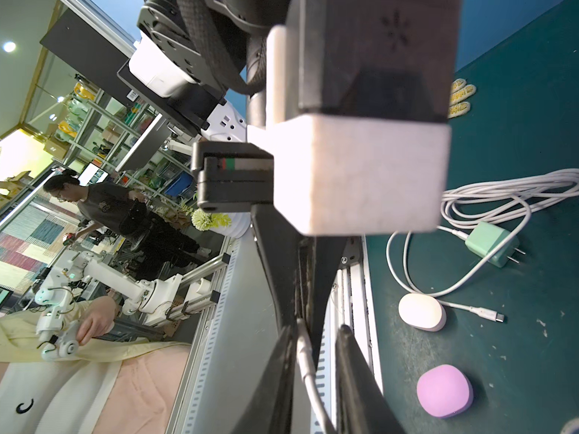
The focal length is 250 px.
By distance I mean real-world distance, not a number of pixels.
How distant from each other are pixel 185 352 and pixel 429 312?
0.764m

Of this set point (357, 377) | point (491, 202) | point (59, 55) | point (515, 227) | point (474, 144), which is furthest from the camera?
point (59, 55)

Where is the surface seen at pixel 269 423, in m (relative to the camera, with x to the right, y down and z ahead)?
(-0.005, 0.048, 0.067)

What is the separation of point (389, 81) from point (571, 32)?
63.9cm

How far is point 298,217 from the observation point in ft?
0.204

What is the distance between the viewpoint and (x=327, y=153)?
53 millimetres

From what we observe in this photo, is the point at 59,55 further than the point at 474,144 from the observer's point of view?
Yes

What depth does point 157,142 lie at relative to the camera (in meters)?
0.937

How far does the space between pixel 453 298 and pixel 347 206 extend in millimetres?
367

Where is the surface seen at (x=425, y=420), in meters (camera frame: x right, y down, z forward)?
(0.165, 0.227, 0.301)

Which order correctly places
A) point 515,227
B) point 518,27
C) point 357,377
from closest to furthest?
point 357,377 < point 515,227 < point 518,27

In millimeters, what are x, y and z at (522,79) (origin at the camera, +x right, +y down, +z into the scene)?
(426, -233, 405)

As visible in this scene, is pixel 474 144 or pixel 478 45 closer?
pixel 474 144

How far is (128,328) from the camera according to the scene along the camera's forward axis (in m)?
0.956

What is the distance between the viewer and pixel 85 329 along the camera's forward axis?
790mm

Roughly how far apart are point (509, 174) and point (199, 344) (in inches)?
31.67

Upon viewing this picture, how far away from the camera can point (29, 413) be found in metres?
0.706

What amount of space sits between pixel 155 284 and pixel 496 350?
3.353ft

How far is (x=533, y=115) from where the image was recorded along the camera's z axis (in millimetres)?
364

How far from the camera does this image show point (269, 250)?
0.403ft

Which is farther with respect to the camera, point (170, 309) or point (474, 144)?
point (170, 309)

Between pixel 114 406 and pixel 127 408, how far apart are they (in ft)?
0.130

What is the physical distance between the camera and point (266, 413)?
6.9 cm
